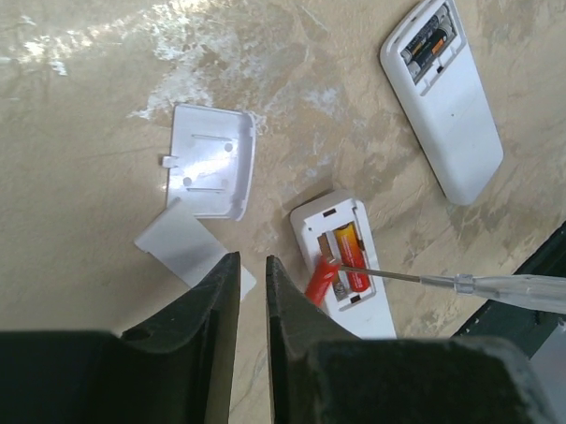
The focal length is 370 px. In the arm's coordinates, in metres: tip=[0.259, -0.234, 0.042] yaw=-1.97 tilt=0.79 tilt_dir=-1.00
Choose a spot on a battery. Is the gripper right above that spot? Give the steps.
Battery: pixel (431, 25)
Going straight down, the gripper lands at: (222, 241)
Offset right in the picture ~ 0.119 m
Offset up in the picture ~ 0.109 m
Picture right, in the arm's axes = (cos(yaw), sin(yaw)) = (cos(-1.97), sin(-1.97)) = (-0.389, -0.921)
Picture up, in the arm's axes = (-sin(yaw), cos(yaw)) = (0.921, -0.389)
Move = offset right * picture right + offset up * picture up = 0.119 * (-0.389, -0.921) + 0.109 * (0.921, -0.389) = (0.054, -0.152) m
New position = tip + move = (0.259, -0.234) + (0.054, -0.152) = (0.313, -0.386) m
Distance to move = sqrt(0.054**2 + (-0.152)**2) = 0.161 m
Lined up (within 0.02 m)? 0.161 >= 0.02, so no
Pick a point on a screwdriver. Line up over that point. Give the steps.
Screwdriver: pixel (542, 293)
Going straight down, the gripper lands at: (222, 241)
Offset right in the picture ~ 0.091 m
Offset up in the picture ~ -0.008 m
Picture right, in the arm's axes = (cos(yaw), sin(yaw)) = (cos(-1.97), sin(-1.97)) = (-0.389, -0.921)
Picture up, in the arm's axes = (-sin(yaw), cos(yaw)) = (0.921, -0.389)
Move = offset right * picture right + offset up * picture up = 0.091 * (-0.389, -0.921) + (-0.008) * (0.921, -0.389) = (-0.043, -0.081) m
New position = tip + move = (0.259, -0.234) + (-0.043, -0.081) = (0.216, -0.315) m
Distance to move = sqrt((-0.043)**2 + (-0.081)**2) = 0.092 m
Lined up before the move (within 0.02 m)? 0.092 >= 0.02, so no
